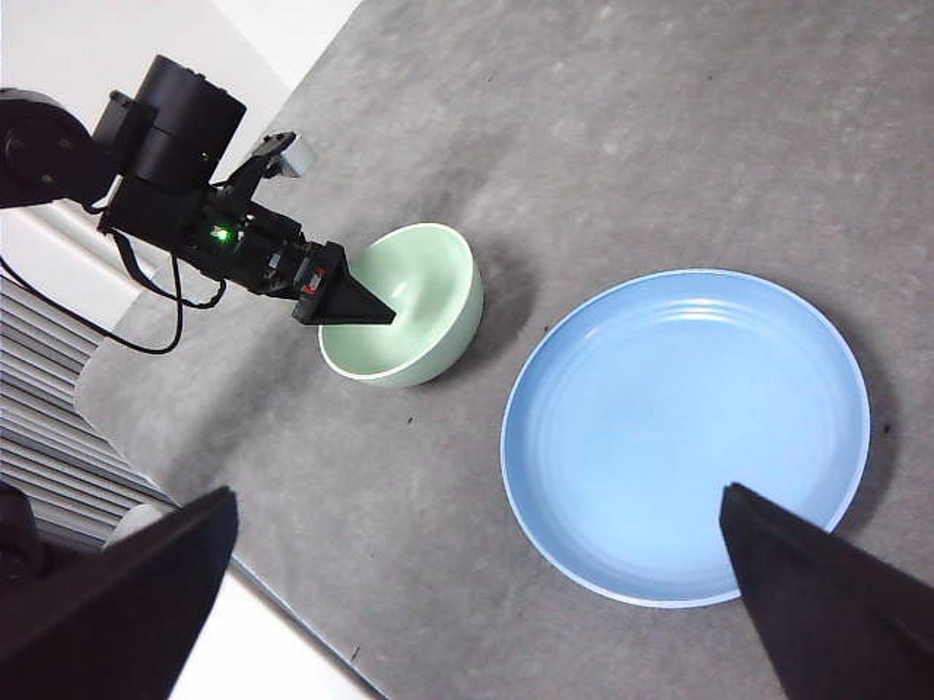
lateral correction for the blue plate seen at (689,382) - right
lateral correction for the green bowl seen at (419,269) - left
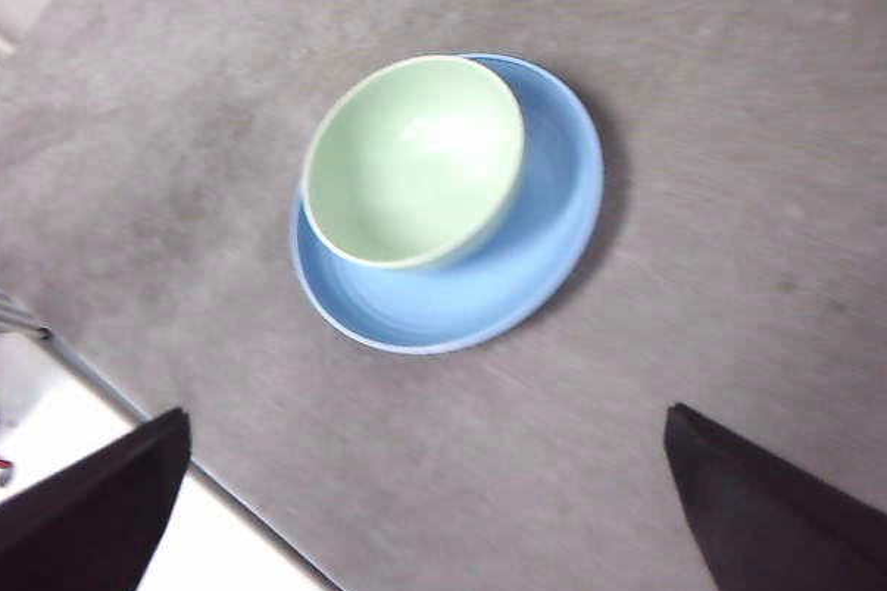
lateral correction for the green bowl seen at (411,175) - left
